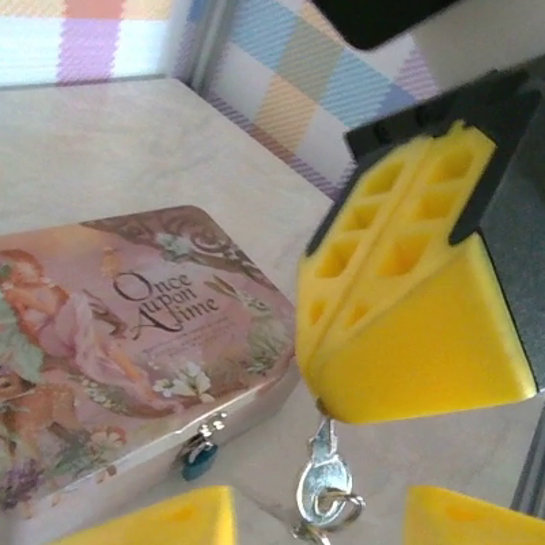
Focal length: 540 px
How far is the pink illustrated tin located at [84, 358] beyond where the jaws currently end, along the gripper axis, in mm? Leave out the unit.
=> 201
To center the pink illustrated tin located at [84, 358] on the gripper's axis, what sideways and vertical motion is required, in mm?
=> 135 to the left, 88 down
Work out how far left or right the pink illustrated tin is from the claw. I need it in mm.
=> 135 to the left
